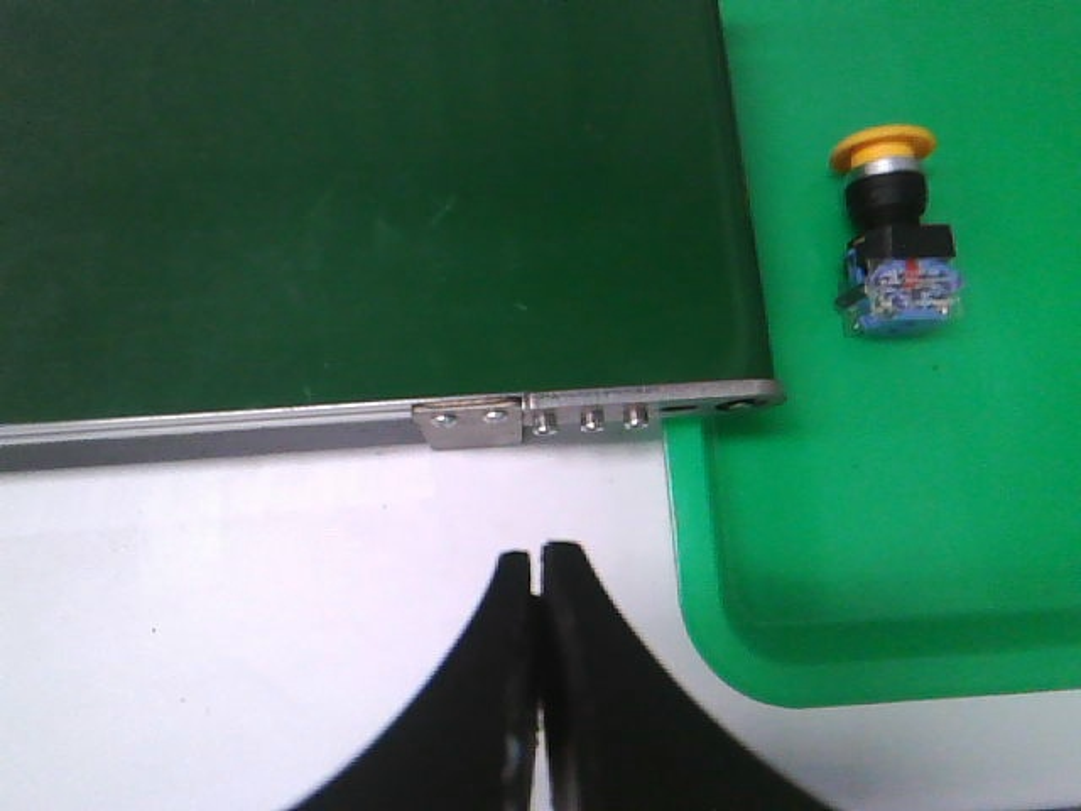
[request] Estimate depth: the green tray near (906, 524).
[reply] By my estimate, the green tray near (906, 524) is 30.8 centimeters from the camera.
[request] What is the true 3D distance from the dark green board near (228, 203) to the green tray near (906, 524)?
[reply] The real-world distance between the dark green board near (228, 203) and the green tray near (906, 524) is approximately 25.9 centimeters.
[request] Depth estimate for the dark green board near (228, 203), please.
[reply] In this image, the depth of the dark green board near (228, 203) is roughly 25.7 centimeters.
